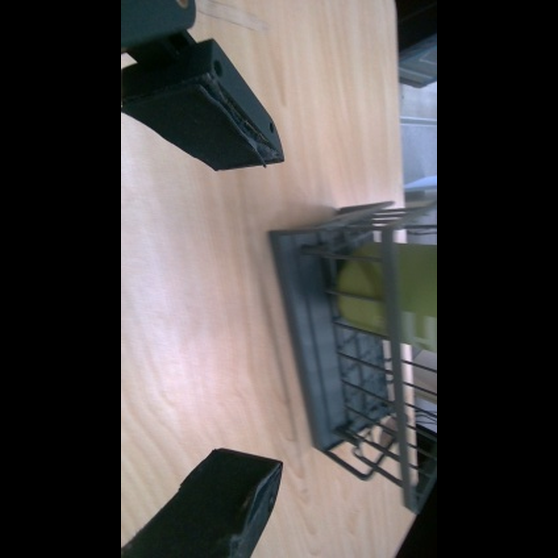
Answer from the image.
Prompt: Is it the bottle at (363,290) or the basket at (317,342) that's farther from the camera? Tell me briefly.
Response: I think the basket.

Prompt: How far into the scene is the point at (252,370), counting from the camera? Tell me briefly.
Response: 232 millimetres or so.

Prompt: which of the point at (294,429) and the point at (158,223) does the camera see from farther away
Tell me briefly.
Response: I think the point at (294,429).

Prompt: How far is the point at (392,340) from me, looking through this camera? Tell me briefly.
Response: The camera is 181 millimetres from the point at (392,340).

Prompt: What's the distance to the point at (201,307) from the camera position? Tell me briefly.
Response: Around 196 millimetres.

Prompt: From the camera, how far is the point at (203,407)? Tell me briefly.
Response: The depth is 205 millimetres.

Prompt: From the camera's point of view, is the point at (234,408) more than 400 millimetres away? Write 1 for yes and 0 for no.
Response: 0

